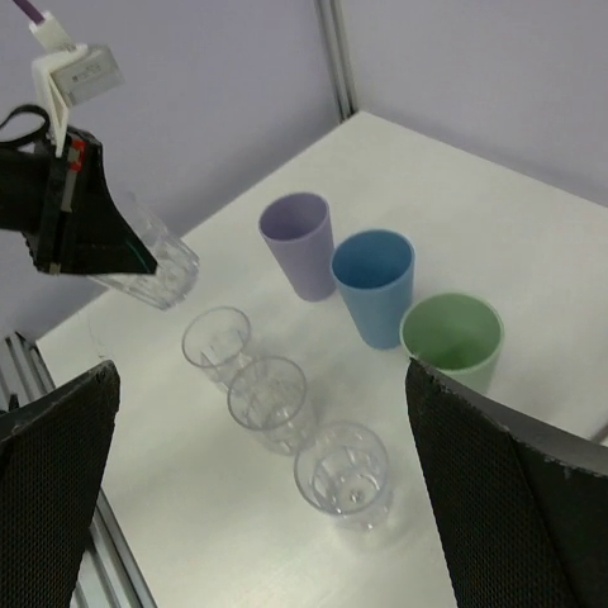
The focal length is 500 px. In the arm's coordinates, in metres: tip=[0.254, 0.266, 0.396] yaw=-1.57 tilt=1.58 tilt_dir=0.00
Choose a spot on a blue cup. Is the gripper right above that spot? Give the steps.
Blue cup: pixel (374, 262)
Where the gripper would land: (383, 606)
Error right in the picture ≈ 0.049 m
Error up in the picture ≈ 0.324 m
Picture right, in the arm's axes = (cos(yaw), sin(yaw)) = (cos(-1.57), sin(-1.57)) = (0.001, -1.000)
Picture up, in the arm's axes = (-sin(yaw), cos(yaw)) = (1.000, 0.001)
Move = error right * picture right + error up * picture up = 0.049 * (0.001, -1.000) + 0.324 * (1.000, 0.001) = (0.324, -0.049) m
Target = tip + move = (0.254, 0.266) + (0.324, -0.049) = (0.578, 0.217) m
Length of the move = sqrt(0.324^2 + (-0.049)^2) = 0.328 m
Lined up (within 0.02 m)? 0.328 >= 0.02, so no
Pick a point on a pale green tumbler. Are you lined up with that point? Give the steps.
Pale green tumbler: pixel (452, 332)
Where the gripper would land: (383, 606)
Error right in the picture ≈ 0.109 m
Error up in the picture ≈ 0.216 m
Picture right, in the arm's axes = (cos(yaw), sin(yaw)) = (cos(-1.57), sin(-1.57)) = (0.001, -1.000)
Picture up, in the arm's axes = (-sin(yaw), cos(yaw)) = (1.000, 0.001)
Move = error right * picture right + error up * picture up = 0.109 * (0.001, -1.000) + 0.216 * (1.000, 0.001) = (0.216, -0.109) m
Target = tip + move = (0.254, 0.266) + (0.216, -0.109) = (0.470, 0.157) m
Length of the move = sqrt(0.216^2 + (-0.109)^2) = 0.242 m
Lined up (within 0.02 m)? 0.242 >= 0.02, so no
